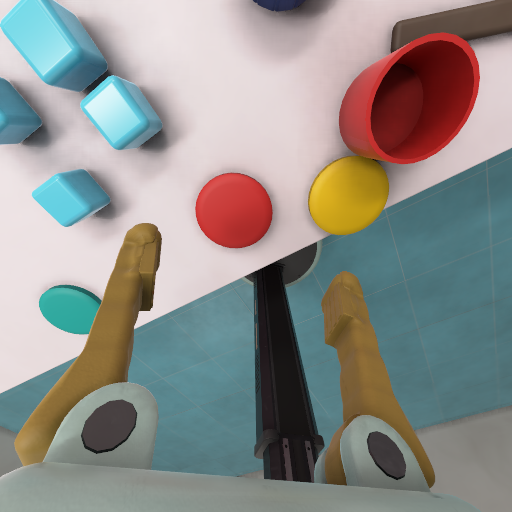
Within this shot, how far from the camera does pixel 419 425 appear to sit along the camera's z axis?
2114 mm

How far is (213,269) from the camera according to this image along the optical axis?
24.5cm

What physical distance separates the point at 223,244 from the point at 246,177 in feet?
0.222

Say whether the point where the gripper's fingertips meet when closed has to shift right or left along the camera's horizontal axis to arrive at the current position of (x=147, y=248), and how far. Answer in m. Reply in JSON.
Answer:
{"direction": "left", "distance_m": 0.046}

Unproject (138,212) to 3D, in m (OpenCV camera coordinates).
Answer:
(-0.112, -0.041, 0.213)

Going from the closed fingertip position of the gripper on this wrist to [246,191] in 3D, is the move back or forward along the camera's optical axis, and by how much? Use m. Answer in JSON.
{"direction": "forward", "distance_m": 0.061}

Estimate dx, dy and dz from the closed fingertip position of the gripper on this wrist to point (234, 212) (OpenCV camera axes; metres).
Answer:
(-0.015, -0.048, 0.070)

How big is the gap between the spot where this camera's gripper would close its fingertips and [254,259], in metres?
0.105

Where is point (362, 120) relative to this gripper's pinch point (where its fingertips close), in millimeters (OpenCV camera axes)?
(72, -94, 7)

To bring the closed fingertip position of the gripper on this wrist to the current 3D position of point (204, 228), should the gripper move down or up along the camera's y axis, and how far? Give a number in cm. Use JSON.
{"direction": "up", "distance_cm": 3.4}

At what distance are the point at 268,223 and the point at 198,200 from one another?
0.067 meters

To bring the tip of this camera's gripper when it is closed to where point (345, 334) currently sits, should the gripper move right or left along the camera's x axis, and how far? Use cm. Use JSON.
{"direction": "right", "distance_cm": 4.6}

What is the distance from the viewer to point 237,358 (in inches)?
63.12

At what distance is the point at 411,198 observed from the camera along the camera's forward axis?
1074mm

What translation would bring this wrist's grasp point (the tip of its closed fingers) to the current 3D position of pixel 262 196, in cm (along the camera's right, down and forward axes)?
(1.0, -6.1, 6.4)

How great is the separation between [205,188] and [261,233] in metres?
0.065

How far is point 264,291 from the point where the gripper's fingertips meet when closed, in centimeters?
67.7

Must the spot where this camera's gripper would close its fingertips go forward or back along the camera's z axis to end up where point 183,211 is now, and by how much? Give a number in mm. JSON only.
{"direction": "forward", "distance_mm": 78}

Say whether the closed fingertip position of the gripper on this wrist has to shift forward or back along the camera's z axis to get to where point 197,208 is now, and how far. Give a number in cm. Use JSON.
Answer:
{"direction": "forward", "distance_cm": 6.9}

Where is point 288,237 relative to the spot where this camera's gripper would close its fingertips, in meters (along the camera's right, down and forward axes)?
(0.037, -0.026, 0.093)
